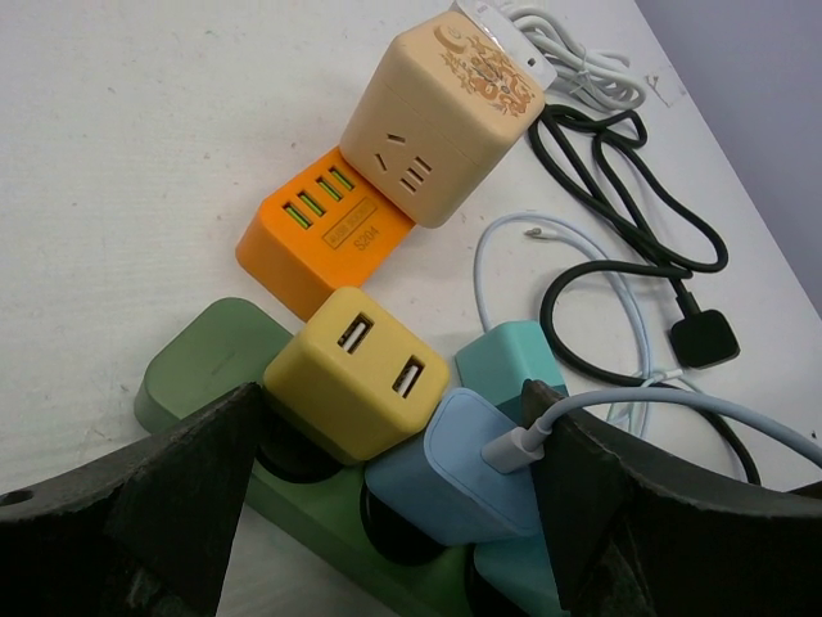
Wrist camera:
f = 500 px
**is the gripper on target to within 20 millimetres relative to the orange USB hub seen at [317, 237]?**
No.

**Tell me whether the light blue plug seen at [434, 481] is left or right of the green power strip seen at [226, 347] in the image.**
right

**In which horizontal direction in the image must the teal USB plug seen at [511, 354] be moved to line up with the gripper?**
left

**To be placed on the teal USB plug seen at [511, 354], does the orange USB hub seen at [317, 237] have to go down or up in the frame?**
down

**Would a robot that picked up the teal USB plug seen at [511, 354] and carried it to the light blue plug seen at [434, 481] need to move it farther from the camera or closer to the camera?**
closer

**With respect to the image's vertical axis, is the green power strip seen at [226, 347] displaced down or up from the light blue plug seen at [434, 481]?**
up

